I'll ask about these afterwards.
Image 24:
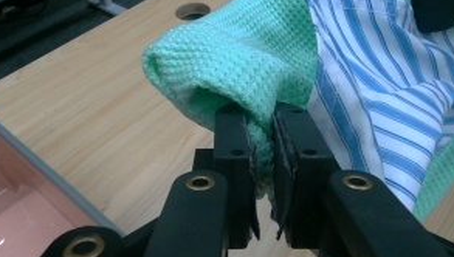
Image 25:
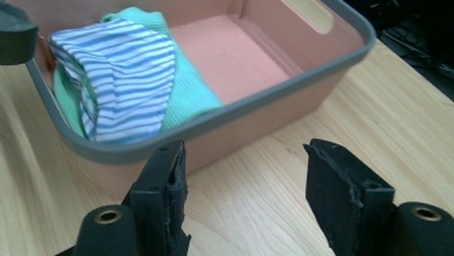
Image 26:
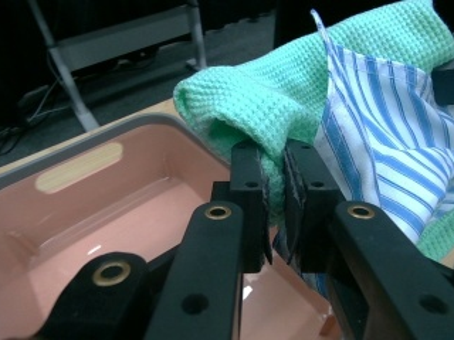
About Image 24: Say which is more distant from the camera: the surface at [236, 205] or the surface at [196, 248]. surface at [236, 205]
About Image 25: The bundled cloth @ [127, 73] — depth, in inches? 10.3
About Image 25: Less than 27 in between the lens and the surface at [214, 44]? Yep.
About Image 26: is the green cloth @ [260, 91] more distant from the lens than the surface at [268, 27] Nope.
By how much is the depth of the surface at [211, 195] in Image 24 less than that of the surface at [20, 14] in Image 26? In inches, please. 61.1
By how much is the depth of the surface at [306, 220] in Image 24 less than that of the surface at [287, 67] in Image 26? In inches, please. 2.0
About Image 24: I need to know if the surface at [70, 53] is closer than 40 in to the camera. Yep.
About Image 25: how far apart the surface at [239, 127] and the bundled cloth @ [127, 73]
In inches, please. 4.4
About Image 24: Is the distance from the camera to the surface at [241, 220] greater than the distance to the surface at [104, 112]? Nope.
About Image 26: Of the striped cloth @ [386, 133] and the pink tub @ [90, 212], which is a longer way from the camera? pink tub
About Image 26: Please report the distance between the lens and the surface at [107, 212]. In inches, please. 13.4
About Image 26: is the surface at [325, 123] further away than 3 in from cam Yep.
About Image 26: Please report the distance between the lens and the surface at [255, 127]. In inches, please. 4.0
